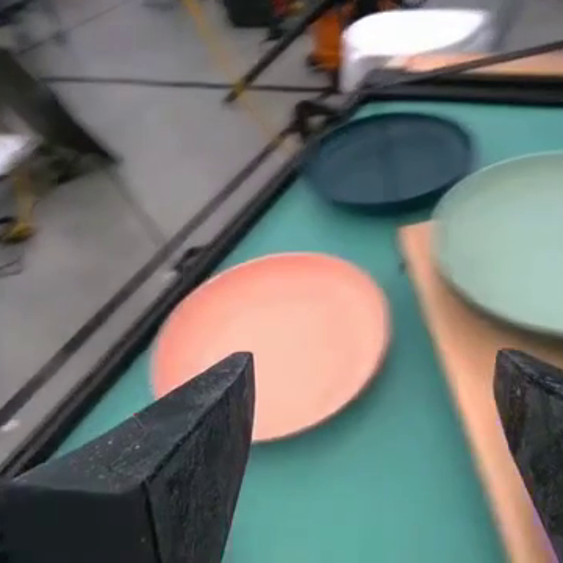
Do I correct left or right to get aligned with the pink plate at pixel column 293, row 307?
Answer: left
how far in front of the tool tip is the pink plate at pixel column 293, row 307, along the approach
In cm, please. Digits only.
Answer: 32.5
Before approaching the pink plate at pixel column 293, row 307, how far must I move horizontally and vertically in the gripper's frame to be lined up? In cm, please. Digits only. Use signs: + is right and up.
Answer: (-5.1, -11.8)
